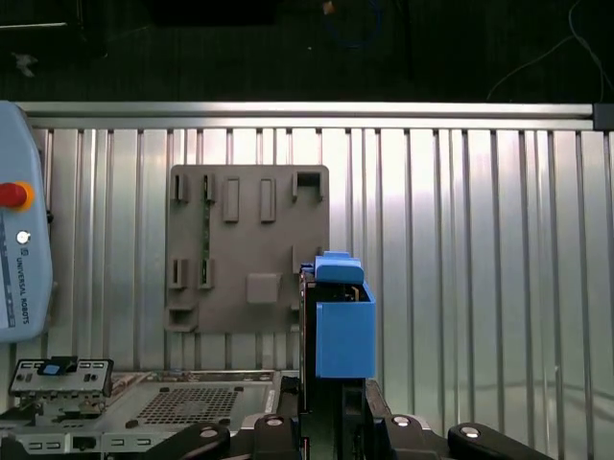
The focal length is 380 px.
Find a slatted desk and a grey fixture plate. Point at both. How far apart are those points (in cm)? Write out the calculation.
Slatted desk: at (480, 240), depth ≈ 50.8 cm
Grey fixture plate: at (249, 248), depth ≈ 49.0 cm
Difference across the image ≈ 30.7 cm
Depth difference = 50.8 - 49.0 = 1.8 cm
Distance = √(difference across the image² + depth difference²) = √(30.7² + 1.8²) = 30.8 cm
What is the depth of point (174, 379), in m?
0.450
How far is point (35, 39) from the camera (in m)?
1.275
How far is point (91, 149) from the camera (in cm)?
49.9
